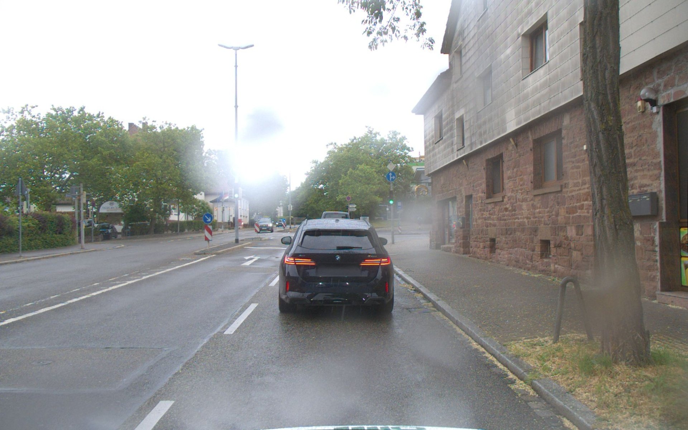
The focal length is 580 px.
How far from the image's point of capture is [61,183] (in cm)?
5483

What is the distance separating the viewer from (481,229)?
18.8 meters

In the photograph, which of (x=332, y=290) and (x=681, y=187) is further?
(x=681, y=187)

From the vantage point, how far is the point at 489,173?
18.5 m

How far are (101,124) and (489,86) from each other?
1811 inches

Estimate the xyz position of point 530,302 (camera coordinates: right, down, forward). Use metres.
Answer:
(2.98, 1.44, 9.57)

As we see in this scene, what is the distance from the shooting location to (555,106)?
1268 centimetres

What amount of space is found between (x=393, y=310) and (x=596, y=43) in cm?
460

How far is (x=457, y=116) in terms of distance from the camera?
2087cm

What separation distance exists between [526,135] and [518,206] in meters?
1.89

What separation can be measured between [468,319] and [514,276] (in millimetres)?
5643

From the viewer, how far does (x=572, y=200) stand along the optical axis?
12.4 meters

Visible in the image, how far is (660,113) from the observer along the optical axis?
30.7ft

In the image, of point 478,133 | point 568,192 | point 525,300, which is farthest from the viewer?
point 478,133

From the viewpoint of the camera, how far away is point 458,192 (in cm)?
2204

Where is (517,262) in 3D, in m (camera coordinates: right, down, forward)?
(4.51, 1.30, 15.52)

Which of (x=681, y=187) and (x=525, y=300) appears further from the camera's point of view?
(x=525, y=300)

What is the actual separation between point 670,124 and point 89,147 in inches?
2118

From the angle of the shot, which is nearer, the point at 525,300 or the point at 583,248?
the point at 525,300

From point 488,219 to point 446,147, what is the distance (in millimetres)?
5180

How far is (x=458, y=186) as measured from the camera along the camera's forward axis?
21990mm

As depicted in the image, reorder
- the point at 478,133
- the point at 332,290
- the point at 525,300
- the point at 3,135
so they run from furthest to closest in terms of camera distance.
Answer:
1. the point at 3,135
2. the point at 478,133
3. the point at 525,300
4. the point at 332,290

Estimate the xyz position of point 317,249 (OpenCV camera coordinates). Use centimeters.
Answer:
(-48, 54, 861)
